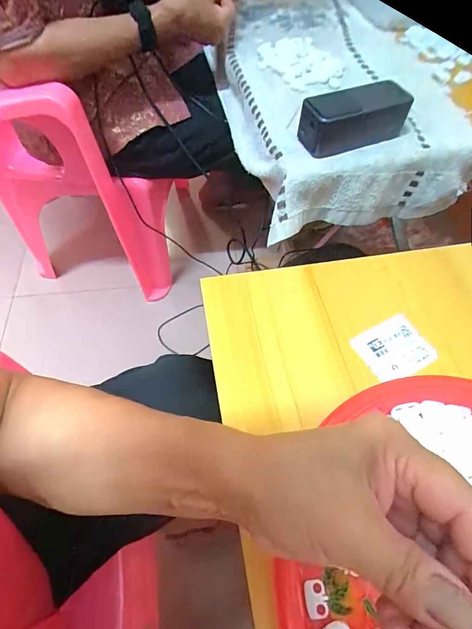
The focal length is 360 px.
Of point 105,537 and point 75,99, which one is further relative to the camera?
point 75,99

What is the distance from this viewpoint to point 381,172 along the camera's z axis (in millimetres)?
431

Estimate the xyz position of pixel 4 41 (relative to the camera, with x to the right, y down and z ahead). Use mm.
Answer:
(-307, -362, 472)

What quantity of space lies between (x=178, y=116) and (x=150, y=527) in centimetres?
60.4

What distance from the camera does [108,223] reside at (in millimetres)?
921

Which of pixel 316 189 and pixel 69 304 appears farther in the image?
pixel 69 304

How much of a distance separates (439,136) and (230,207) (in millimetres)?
589

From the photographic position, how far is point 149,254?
825 millimetres

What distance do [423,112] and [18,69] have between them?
559 millimetres

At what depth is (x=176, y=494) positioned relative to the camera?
19.5cm

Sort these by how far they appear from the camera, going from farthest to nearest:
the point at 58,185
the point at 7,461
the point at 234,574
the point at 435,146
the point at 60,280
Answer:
1. the point at 60,280
2. the point at 58,185
3. the point at 234,574
4. the point at 435,146
5. the point at 7,461

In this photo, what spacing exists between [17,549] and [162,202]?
2.070 feet

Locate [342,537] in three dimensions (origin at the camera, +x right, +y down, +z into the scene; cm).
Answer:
(4.1, 8.5, 13.6)

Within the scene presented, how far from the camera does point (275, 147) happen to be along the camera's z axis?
0.439 meters

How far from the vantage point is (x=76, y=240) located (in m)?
0.960

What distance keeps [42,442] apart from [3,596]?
0.087 m

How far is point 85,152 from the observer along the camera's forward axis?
1.954 feet

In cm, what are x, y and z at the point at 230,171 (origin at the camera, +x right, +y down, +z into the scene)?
(-1.4, -33.2, 82.8)

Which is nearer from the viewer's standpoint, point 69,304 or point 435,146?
point 435,146

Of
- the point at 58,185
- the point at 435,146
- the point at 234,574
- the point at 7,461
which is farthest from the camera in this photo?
the point at 58,185

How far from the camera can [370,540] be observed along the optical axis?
13.5 centimetres

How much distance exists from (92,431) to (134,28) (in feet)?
1.788

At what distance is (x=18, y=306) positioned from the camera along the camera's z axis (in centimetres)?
94.8
